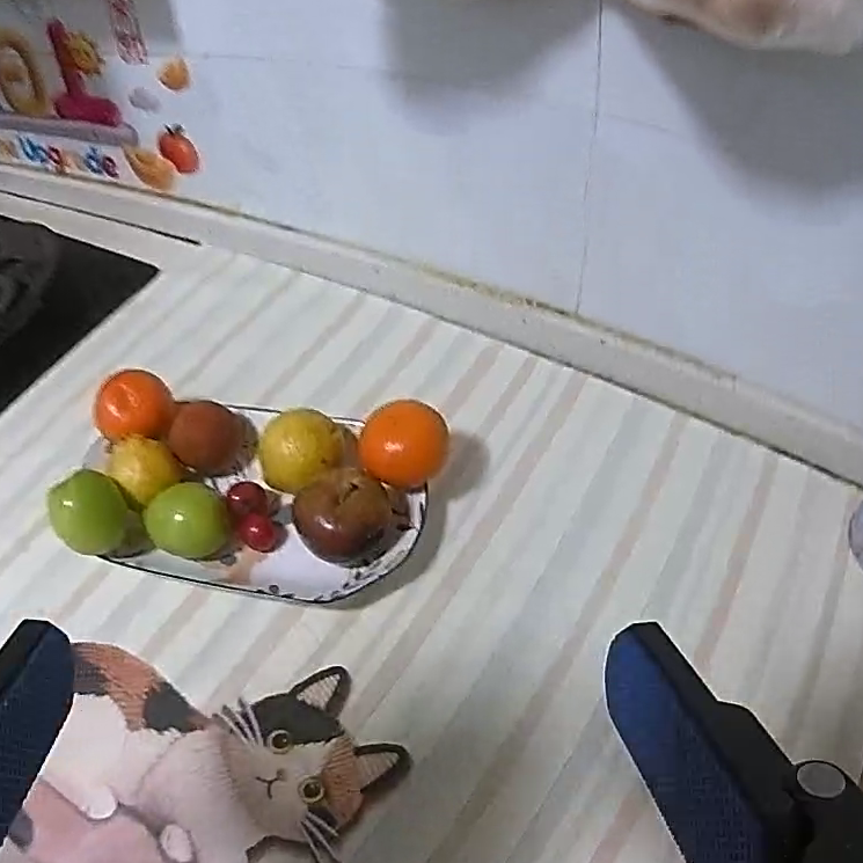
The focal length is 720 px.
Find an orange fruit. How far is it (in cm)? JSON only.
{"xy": [402, 436], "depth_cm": 47.4}
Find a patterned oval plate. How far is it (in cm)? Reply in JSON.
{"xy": [286, 572], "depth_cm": 49.3}
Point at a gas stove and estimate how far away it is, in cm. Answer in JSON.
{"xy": [23, 290], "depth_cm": 74.9}
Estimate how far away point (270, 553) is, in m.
0.507
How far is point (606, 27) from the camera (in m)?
0.378
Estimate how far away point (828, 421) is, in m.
0.469
